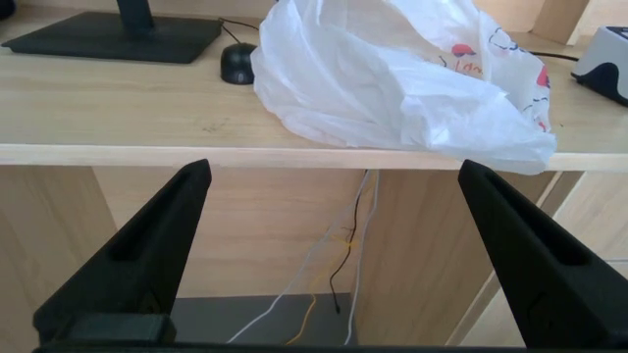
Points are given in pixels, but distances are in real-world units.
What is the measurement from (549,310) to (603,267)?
17 mm

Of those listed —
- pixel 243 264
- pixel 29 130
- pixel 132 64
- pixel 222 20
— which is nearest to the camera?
pixel 29 130

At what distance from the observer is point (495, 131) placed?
18.1 centimetres

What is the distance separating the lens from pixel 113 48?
411mm

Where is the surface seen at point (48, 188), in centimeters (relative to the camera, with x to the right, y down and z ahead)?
(-53.9, 1.2, 64.9)

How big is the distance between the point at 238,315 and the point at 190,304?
0.581ft

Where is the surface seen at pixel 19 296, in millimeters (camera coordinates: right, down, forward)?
(-559, 218, 607)

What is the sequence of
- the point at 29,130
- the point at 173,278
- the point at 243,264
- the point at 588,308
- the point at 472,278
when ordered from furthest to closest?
the point at 243,264
the point at 472,278
the point at 29,130
the point at 173,278
the point at 588,308

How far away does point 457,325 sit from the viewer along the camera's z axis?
482mm

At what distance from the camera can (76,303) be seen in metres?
0.067

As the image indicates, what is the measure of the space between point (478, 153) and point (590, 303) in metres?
0.145

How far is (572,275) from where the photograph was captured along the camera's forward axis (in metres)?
0.076

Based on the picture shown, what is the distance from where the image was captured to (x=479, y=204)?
117 millimetres

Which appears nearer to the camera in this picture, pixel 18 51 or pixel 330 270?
pixel 18 51

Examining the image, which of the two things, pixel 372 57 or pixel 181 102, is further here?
pixel 181 102

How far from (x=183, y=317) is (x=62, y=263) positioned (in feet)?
1.578

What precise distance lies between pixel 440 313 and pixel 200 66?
530mm

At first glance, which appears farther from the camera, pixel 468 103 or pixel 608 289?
pixel 468 103

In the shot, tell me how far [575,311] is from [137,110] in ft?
1.102

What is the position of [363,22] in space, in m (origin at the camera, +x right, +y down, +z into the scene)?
(0.072, -0.219, 0.428)

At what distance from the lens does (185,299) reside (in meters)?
1.120

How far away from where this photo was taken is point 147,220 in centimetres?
9.3

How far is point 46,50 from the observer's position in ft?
1.318
